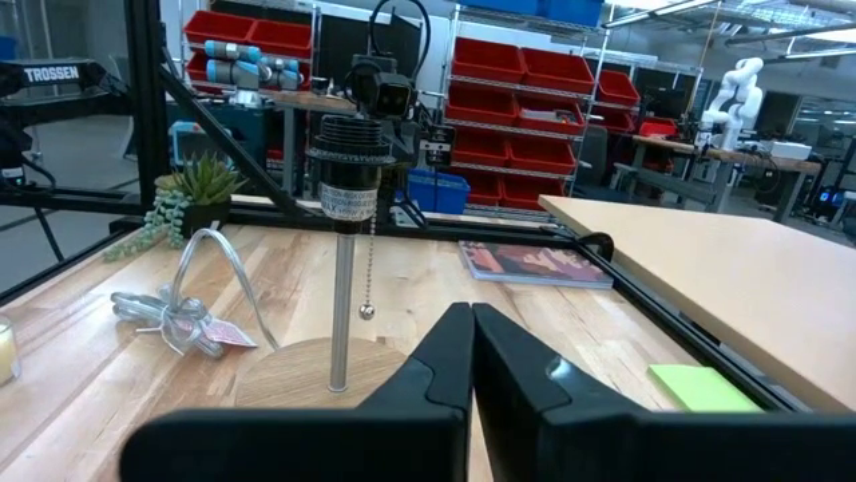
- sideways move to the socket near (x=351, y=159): Left: 0.057 metres.
